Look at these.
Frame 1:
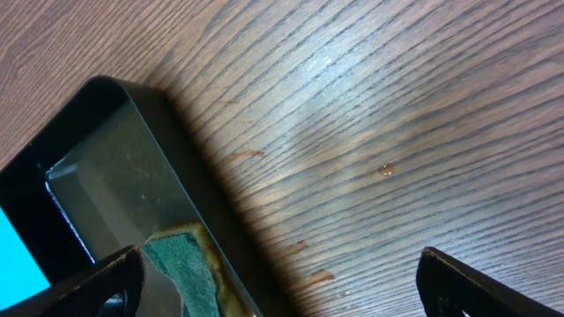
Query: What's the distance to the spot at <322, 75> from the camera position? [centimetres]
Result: 17.9 cm.
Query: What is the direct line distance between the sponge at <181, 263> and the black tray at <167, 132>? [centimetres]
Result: 10.0 cm.
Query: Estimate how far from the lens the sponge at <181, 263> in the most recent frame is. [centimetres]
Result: 21.7 cm.
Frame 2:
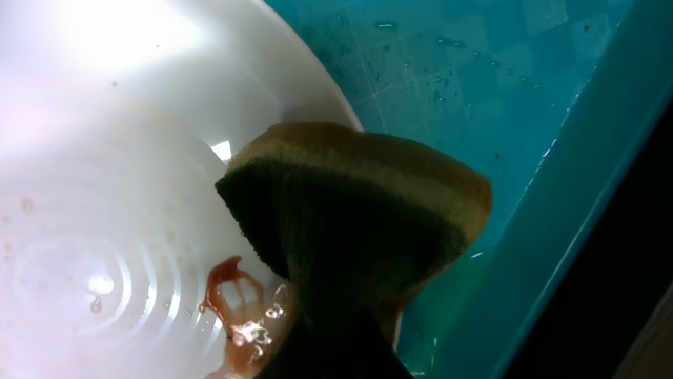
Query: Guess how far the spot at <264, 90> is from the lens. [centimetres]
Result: 9.1 cm.
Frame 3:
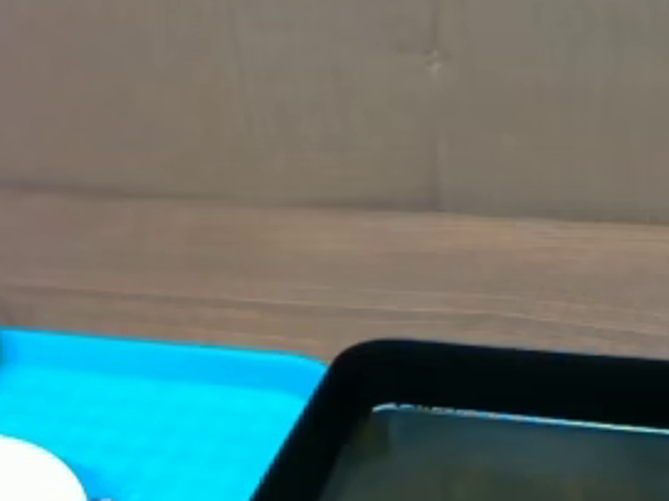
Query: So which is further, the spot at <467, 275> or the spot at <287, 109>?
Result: The spot at <287, 109>.
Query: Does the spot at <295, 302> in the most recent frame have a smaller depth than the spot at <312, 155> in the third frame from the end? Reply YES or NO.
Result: NO.
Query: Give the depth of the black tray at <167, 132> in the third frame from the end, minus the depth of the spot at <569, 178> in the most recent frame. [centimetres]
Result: -41.0 cm.
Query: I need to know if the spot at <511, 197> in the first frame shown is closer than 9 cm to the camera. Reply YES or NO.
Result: NO.
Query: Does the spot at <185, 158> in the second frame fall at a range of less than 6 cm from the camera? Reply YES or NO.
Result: NO.
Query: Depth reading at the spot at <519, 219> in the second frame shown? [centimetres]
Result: 10.9 cm.
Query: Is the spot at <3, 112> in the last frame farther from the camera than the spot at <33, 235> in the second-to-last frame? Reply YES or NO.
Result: YES.
